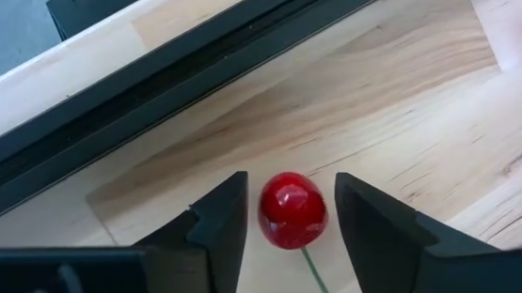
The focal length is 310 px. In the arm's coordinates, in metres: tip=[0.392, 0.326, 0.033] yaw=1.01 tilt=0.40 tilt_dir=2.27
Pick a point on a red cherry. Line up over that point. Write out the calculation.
Red cherry: at (292, 210)
Where the gripper would land: (293, 184)
Gap right in the picture ≈ -0.001 m
Gap up in the picture ≈ -0.008 m
Picture right, in the arm's axes = (cos(yaw), sin(yaw)) = (cos(1.01), sin(1.01)) = (0.532, 0.847)
Picture up, in the arm's axes = (-sin(yaw), cos(yaw)) = (-0.847, 0.532)
Move = gap right · picture right + gap up · picture up = -0.001 · (0.532, 0.847) + (-0.008) · (-0.847, 0.532) = (0.006, -0.005) m
Target = tip + move = (0.392, 0.326) + (0.006, -0.005) = (0.398, 0.321) m
Distance to move = √(0.006² + (-0.005)²) = 0.008 m
Lined up already (within 0.02 m)? 0.008 < 0.02, so yes
